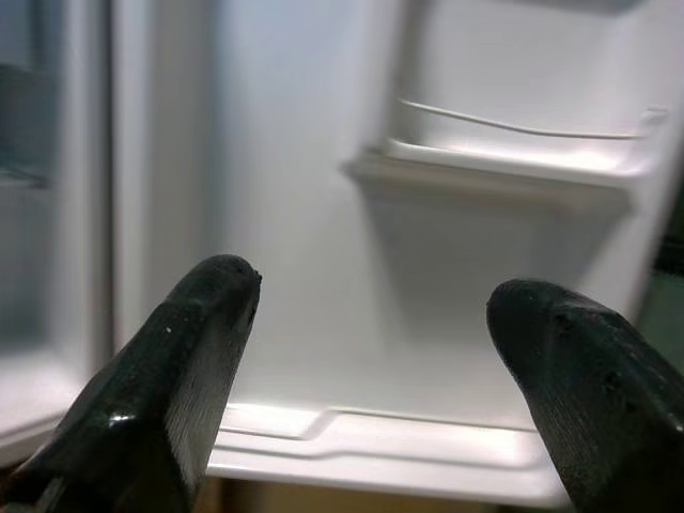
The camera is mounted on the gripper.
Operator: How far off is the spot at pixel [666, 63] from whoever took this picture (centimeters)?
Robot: Looks like 27.0 centimeters.
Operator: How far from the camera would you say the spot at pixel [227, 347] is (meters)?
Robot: 0.081 meters from the camera.
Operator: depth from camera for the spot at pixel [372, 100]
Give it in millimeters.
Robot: Looks like 298 millimeters.
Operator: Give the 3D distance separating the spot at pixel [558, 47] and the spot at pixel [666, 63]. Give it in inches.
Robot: About 2.5 inches.
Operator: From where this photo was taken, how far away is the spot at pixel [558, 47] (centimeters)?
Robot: Roughly 29.7 centimeters from the viewpoint.
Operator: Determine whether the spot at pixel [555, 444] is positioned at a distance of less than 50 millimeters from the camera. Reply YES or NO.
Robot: NO
